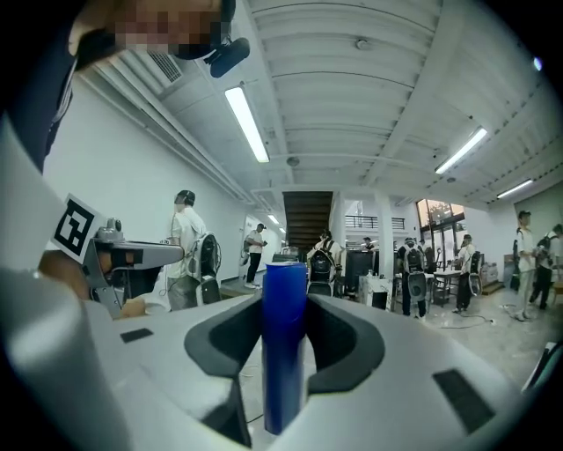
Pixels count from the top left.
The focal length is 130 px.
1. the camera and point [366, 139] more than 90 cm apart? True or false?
true
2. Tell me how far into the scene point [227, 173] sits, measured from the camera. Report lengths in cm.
238.5
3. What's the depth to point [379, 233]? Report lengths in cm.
264.2
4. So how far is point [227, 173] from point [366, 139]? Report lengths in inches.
101.6
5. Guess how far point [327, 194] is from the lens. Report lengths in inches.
134.9
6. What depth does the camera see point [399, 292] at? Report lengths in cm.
230.1
